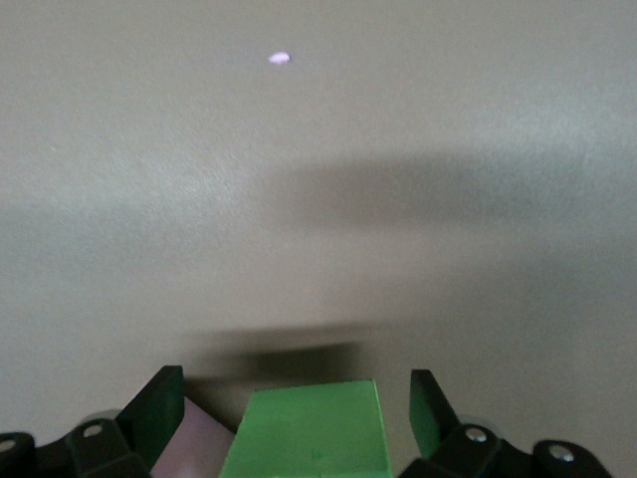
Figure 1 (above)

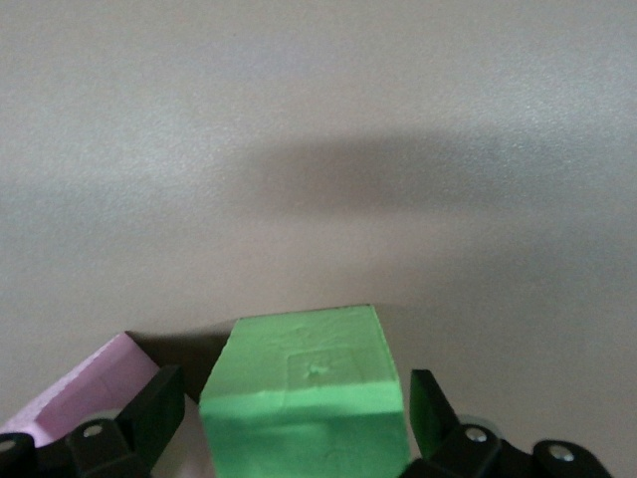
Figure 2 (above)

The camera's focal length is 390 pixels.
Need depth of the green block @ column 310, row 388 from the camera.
I'd estimate 11.2 cm.
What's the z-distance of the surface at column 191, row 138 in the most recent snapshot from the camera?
I'd say 15.4 cm.
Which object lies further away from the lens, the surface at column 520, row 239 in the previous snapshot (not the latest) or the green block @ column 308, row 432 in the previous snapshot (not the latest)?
My answer is the surface at column 520, row 239 in the previous snapshot (not the latest).
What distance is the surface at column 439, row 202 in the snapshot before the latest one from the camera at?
Close to 17.4 cm.
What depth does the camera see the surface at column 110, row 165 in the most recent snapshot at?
Somewhere near 15.5 cm.
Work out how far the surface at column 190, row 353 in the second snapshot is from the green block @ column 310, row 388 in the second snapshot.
8.1 cm
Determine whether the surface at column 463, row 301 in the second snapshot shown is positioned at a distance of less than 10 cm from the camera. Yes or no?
No
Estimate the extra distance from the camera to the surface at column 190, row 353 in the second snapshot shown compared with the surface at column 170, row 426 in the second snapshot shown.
3.4 cm more distance.
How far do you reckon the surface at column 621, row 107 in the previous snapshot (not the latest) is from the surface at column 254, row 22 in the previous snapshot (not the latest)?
16.3 cm or so.
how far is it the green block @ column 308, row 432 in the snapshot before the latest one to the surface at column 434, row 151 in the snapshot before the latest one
Around 12.9 cm.
